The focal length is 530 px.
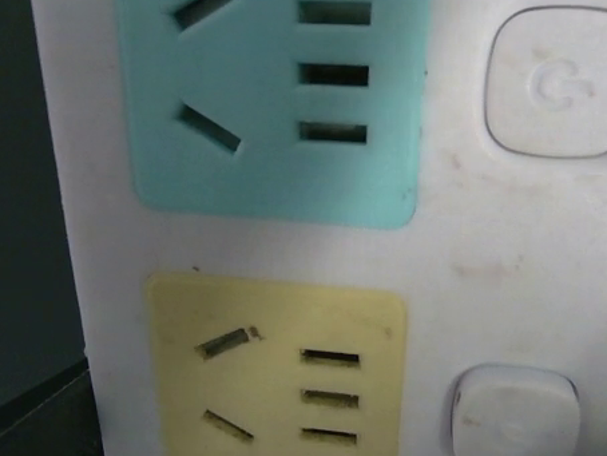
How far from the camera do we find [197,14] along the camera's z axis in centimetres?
6.3

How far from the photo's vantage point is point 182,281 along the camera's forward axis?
76 millimetres

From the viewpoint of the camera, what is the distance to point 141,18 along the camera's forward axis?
0.208 feet

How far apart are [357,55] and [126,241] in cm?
4.1

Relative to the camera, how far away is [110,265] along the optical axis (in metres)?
0.077

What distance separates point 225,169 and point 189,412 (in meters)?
0.033

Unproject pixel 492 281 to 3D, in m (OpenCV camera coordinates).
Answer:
(0.024, 0.007, 0.066)

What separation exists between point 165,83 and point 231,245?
22mm

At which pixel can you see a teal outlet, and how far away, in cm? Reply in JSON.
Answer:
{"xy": [270, 60], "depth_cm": 6.1}

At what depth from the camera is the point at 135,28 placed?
2.52 inches

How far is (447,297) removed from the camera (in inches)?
2.68

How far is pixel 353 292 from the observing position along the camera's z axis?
7.0 cm

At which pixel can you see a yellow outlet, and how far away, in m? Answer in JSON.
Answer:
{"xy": [276, 387], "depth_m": 0.077}

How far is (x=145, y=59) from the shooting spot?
6.5cm

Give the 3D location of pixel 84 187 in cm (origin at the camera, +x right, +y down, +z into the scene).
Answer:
(-3.0, -0.6, 7.5)
